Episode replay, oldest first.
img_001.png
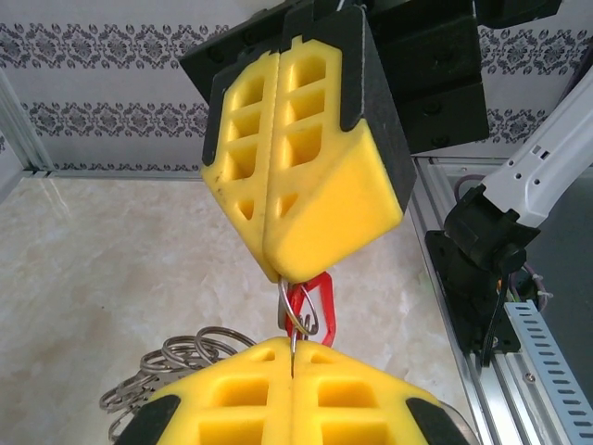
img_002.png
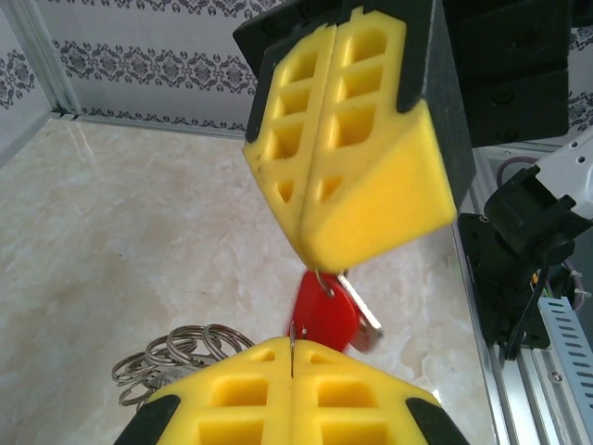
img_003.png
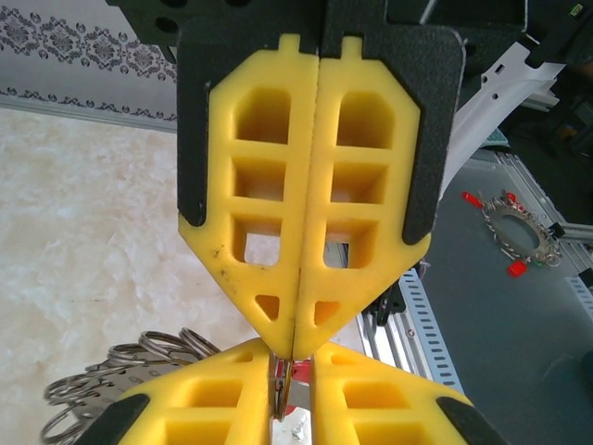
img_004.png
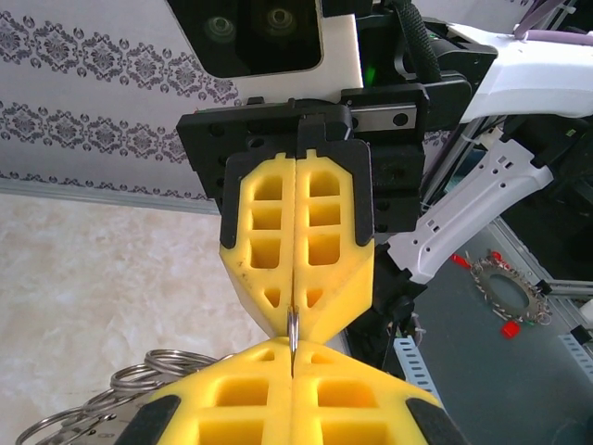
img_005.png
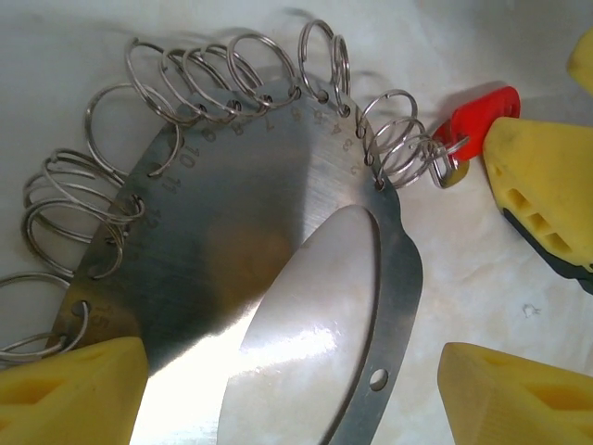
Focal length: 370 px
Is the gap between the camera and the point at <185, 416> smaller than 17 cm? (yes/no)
Yes.
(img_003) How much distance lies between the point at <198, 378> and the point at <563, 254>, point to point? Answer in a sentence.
The direct distance between the point at <198, 378> and the point at <563, 254> works out to 87.2 cm.
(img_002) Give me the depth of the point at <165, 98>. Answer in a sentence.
The image puts the point at <165, 98> at a depth of 70.9 cm.
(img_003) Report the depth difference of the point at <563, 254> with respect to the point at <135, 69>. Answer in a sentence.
Subtracting the depth of the point at <135, 69> from that of the point at <563, 254> gives 11.6 cm.
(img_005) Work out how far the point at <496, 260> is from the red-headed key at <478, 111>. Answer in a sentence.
In the real scene, the point at <496, 260> and the red-headed key at <478, 111> are separated by 7.1 cm, point to point.
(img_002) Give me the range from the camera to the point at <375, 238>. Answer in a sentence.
The distance between the lens and the point at <375, 238> is 8.5 cm.
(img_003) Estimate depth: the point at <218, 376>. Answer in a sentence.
From where the picture was taken, the point at <218, 376> is about 7.2 cm away.
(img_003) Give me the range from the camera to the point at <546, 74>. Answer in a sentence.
The distance between the lens and the point at <546, 74> is 30.7 cm.
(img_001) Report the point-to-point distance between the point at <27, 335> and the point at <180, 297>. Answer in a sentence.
distance from the point at <27, 335> to the point at <180, 297> is roughly 18.8 cm
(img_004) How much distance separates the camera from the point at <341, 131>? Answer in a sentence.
The image puts the point at <341, 131> at a depth of 13.2 cm.
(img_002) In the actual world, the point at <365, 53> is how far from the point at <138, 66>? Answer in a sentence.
Measured in 3D, the distance from the point at <365, 53> to the point at <138, 66> is 69.4 cm.
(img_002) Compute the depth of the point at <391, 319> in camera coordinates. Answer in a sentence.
The distance between the lens and the point at <391, 319> is 42.7 cm.
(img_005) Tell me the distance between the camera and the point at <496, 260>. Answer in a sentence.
The point at <496, 260> appears at a camera distance of 16.8 cm.
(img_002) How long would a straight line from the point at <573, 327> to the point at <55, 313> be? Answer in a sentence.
The point at <573, 327> and the point at <55, 313> are 60.7 cm apart.
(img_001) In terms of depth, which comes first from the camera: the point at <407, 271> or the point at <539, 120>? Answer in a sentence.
Checking the point at <407, 271> against the point at <539, 120>, the one with less depth is the point at <407, 271>.
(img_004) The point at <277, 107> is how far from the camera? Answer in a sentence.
The camera depth at the point at <277, 107> is 14.6 cm.
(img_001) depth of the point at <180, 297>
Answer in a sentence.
The z-distance from the camera to the point at <180, 297> is 49.0 cm.
